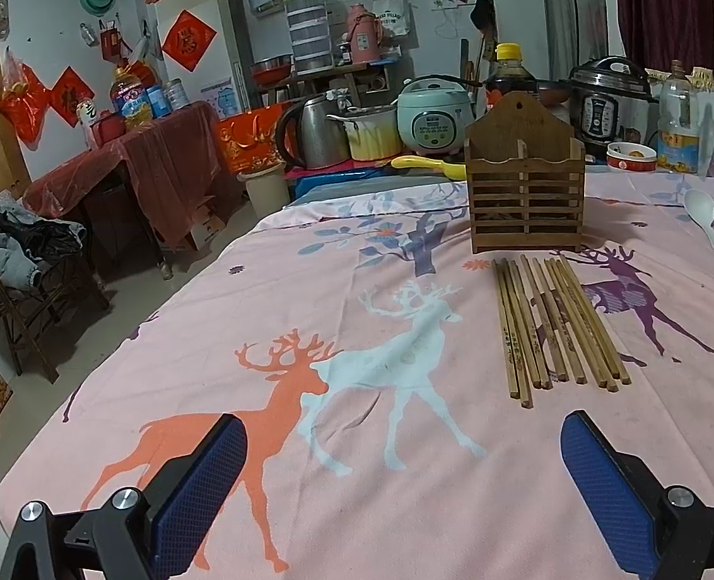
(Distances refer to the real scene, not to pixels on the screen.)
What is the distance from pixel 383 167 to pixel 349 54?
1.457m

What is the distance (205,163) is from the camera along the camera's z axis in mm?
1964

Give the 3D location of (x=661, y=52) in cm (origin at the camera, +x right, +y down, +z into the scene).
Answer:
(82.1, -69.8, 68.4)

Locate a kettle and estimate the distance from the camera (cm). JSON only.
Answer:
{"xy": [313, 130], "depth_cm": 107.8}

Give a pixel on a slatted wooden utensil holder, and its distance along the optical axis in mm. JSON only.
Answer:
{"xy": [525, 193], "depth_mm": 420}

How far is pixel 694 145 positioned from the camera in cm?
57.5

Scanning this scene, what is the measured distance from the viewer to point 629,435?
0.639 ft

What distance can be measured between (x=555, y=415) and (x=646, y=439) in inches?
2.69

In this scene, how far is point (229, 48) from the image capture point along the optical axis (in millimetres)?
2028

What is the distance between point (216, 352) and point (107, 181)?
1.619m

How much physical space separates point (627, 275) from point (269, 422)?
1.286 feet

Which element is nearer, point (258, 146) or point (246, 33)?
point (258, 146)

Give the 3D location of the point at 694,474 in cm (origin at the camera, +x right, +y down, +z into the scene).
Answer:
(20.4, 11.3, 15.0)

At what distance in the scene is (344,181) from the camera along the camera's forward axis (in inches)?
42.74

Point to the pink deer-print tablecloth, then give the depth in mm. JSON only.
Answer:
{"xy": [378, 509], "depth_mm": 197}

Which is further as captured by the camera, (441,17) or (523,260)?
(441,17)

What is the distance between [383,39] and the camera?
200.4 centimetres

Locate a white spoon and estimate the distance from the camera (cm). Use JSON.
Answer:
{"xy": [706, 212], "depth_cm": 43.7}

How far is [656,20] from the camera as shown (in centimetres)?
64.3

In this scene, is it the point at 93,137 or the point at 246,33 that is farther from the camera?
the point at 246,33

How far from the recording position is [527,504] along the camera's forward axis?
6.99 inches
